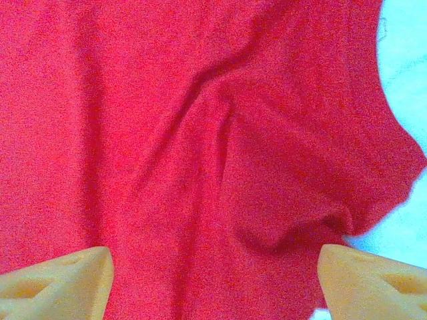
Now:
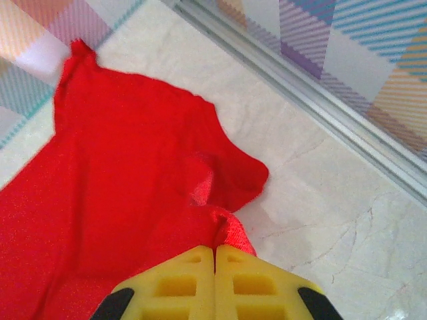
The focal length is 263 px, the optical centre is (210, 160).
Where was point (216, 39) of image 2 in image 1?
out of view
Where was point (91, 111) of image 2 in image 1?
out of view
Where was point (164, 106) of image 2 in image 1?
out of view
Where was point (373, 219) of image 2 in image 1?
out of view
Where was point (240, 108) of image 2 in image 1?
out of view
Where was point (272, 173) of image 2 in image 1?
out of view
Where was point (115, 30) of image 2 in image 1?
out of view
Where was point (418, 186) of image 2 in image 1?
out of view
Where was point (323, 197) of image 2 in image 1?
out of view
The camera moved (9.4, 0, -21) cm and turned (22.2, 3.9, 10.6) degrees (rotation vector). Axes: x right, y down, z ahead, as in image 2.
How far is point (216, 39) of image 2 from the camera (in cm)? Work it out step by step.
Same point in image 1: out of view, so can't triangulate
Depth by eye ~ 45.9 cm
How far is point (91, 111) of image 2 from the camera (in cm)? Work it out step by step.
Same point in image 1: out of view, so can't triangulate
Depth by eye ~ 48.3 cm
